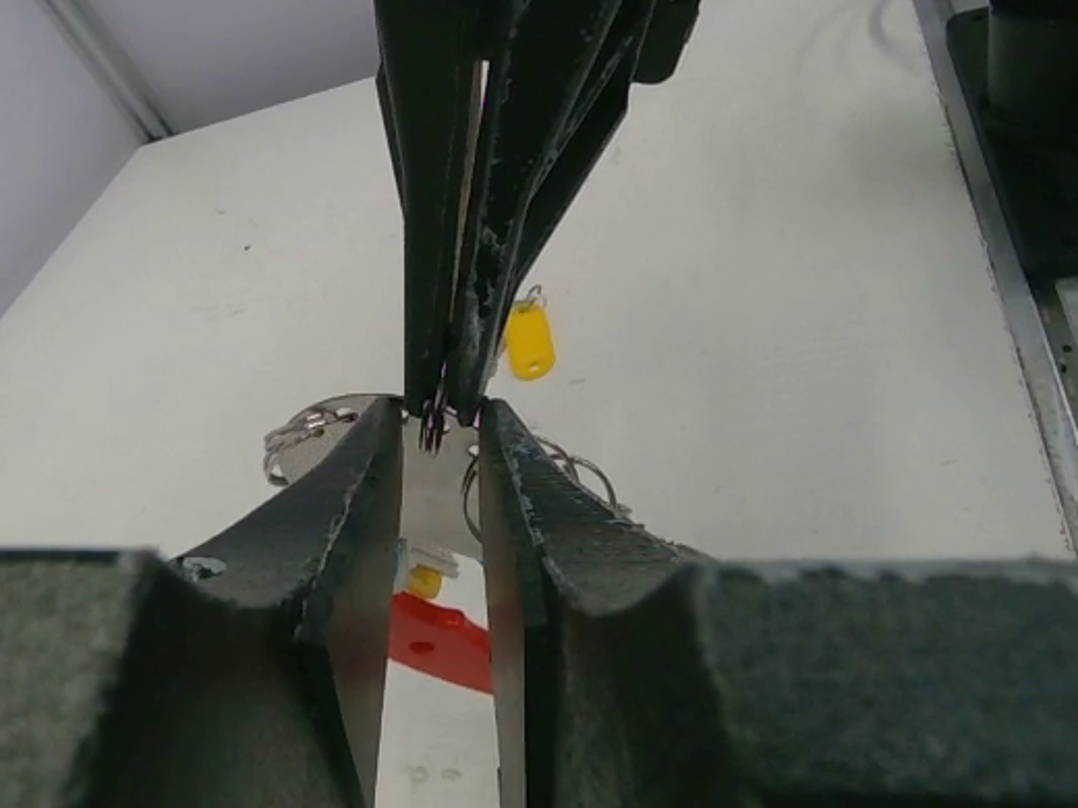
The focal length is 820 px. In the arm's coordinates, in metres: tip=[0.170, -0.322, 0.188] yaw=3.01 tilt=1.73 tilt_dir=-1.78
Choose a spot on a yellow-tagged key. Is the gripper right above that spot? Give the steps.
Yellow-tagged key: pixel (531, 353)
Where the gripper would land: (668, 763)
Error right in the image ≈ -0.028 m
Error up in the image ≈ 0.189 m
Image right, in the arm's axes = (cos(yaw), sin(yaw)) = (cos(3.01), sin(3.01)) = (-0.991, 0.131)
Image up, in the arm's axes = (-sin(yaw), cos(yaw)) = (-0.131, -0.991)
Move = error right × image right + error up × image up = -0.028 × (-0.991, 0.131) + 0.189 × (-0.131, -0.991) = (0.003, -0.191) m
Target = tip + move = (0.170, -0.322) + (0.003, -0.191) = (0.173, -0.513) m
Distance to move = √(0.003² + (-0.191)²) = 0.191 m
Lined up (within 0.02 m)? 0.191 ≥ 0.02, so no
